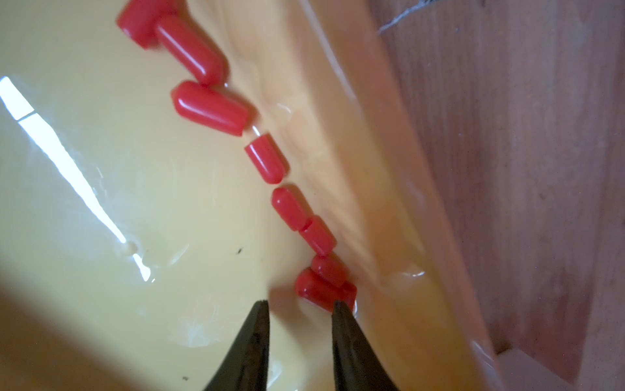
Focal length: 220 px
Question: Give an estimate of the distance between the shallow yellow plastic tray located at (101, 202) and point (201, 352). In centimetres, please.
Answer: ~7.7 centimetres.

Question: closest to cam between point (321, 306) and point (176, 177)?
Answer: Point (176, 177).

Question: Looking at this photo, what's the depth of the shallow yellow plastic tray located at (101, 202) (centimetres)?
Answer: ~8.1 centimetres.

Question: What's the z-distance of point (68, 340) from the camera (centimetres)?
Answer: ~9.1 centimetres.

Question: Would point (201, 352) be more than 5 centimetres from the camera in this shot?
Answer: Yep.

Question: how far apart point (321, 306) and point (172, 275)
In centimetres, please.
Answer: ~6.8 centimetres.

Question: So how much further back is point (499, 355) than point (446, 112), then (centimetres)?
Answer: ~5.9 centimetres.

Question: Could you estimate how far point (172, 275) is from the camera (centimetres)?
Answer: ~9.4 centimetres.

